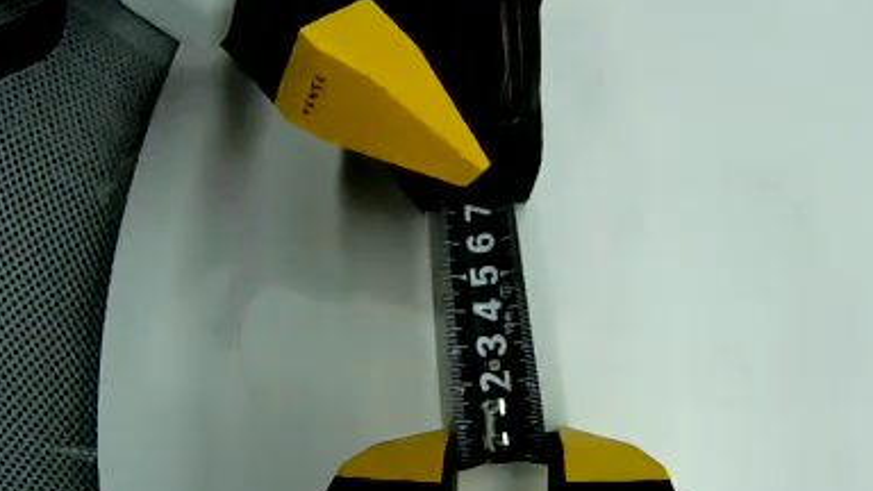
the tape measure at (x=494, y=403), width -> To fit around the tape measure at (x=494, y=403), the fingers should spread 22 mm.
